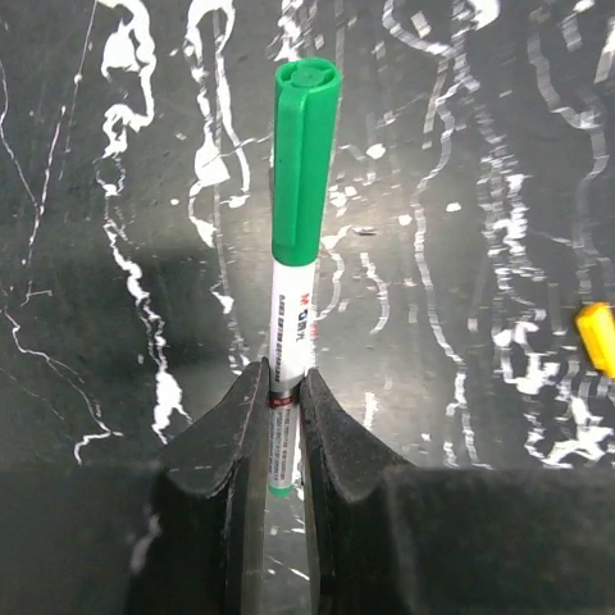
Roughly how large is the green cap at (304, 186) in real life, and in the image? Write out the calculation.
Actual span: about 4.1 cm
Opposite edges: (302, 266), (308, 58)
Span in the image = sqrt((308 - 302)^2 + (266 - 58)^2) = 208 px
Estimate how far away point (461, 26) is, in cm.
24.6
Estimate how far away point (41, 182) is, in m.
0.218
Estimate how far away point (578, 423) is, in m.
0.277
